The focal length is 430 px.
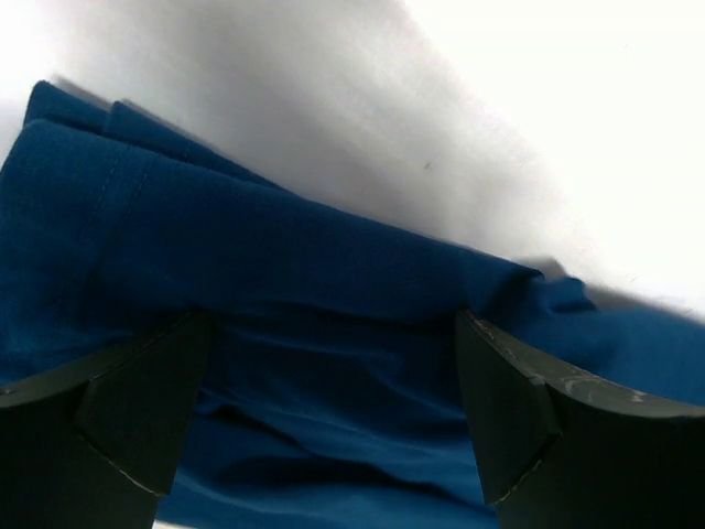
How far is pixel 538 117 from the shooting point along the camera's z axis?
111 millimetres

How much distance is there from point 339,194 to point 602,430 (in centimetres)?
8.6

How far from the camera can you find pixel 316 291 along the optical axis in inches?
5.16

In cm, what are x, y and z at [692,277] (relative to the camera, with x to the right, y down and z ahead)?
(11.6, 0.3, 14.2)

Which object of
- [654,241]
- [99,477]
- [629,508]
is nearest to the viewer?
[629,508]

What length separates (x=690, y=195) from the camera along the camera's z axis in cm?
12.5

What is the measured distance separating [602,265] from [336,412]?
10.0 centimetres

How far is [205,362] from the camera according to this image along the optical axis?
144mm

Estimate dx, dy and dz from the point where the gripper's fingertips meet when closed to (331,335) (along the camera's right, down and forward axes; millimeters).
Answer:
(1, 5, -11)

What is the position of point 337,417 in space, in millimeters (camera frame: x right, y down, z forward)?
(-2, 51, 148)

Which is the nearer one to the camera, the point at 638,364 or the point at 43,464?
the point at 43,464

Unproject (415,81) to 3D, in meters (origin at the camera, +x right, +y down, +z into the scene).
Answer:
(0.018, -0.046, 0.106)

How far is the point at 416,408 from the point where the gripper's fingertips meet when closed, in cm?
4.4

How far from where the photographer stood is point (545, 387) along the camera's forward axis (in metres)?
0.08

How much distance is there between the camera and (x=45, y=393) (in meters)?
0.07

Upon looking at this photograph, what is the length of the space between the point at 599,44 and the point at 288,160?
0.266ft

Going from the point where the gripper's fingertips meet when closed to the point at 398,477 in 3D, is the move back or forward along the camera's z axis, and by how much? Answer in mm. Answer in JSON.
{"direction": "forward", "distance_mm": 24}

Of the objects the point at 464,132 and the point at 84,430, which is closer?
the point at 84,430

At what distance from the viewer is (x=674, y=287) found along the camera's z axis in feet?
0.47

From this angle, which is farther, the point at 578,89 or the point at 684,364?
the point at 684,364

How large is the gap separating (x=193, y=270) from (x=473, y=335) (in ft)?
0.27

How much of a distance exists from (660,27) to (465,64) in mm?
45

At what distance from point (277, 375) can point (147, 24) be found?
104 mm

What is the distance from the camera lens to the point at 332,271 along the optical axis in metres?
0.13

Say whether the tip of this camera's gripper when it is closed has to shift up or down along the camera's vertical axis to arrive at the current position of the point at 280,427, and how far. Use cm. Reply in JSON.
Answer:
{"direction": "down", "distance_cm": 4.1}

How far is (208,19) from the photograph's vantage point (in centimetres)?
9.8

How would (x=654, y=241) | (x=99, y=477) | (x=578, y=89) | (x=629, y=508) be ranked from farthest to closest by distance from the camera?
1. (x=654, y=241)
2. (x=578, y=89)
3. (x=99, y=477)
4. (x=629, y=508)
